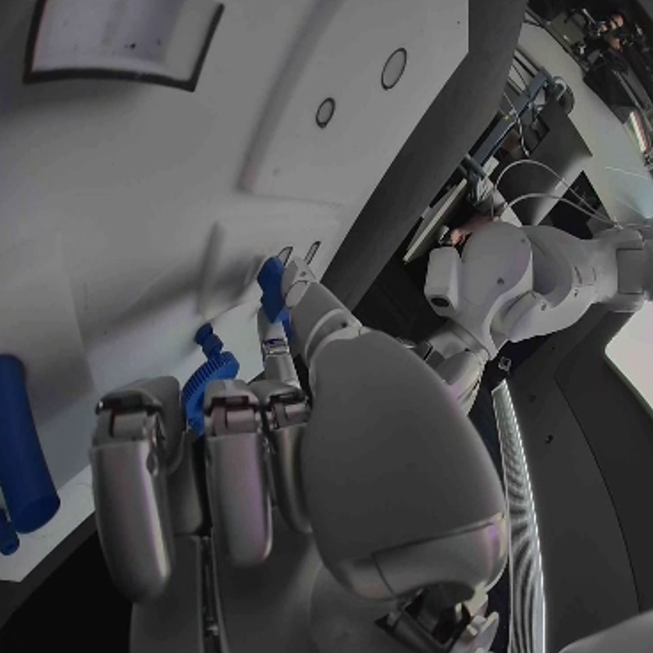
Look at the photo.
1. From where this photo was taken, how far away is the point at (474, 268)?
20.8 centimetres.
2. I need to know which of the point at (387, 126) and the point at (341, 210) is farther from the camera.
The point at (341, 210).
3. Checking: how far is the point at (135, 288) from my camera right now?
8.2 centimetres.
4. Depth of the point at (483, 254) from the viewer?
20.5 centimetres.
5. Need to know the nearer one: the point at (185, 291) or the point at (393, 187).
The point at (185, 291).
